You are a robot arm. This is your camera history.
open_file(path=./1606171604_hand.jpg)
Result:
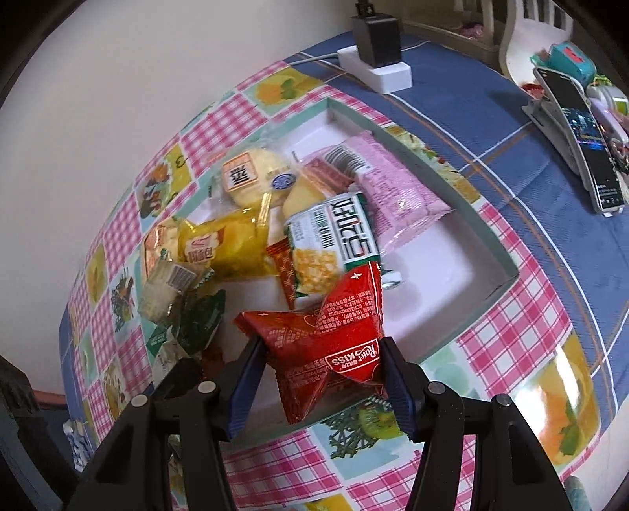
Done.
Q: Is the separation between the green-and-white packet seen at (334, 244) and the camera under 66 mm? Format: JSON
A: {"result": false}
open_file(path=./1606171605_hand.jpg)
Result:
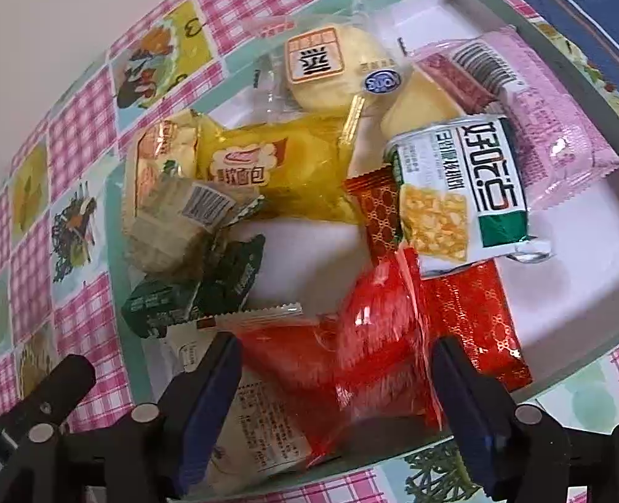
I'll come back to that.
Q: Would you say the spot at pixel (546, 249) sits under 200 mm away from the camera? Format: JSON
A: {"result": true}
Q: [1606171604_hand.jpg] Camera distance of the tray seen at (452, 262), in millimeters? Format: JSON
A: {"result_mm": 150}
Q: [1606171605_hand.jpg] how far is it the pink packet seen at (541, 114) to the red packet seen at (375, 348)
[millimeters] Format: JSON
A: {"result_mm": 117}
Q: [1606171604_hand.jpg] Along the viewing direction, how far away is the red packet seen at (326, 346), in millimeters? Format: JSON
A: {"result_mm": 95}
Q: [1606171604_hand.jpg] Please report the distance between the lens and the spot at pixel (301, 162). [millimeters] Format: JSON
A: {"result_mm": 178}
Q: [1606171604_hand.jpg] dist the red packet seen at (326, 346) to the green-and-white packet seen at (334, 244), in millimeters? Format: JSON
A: {"result_mm": 64}
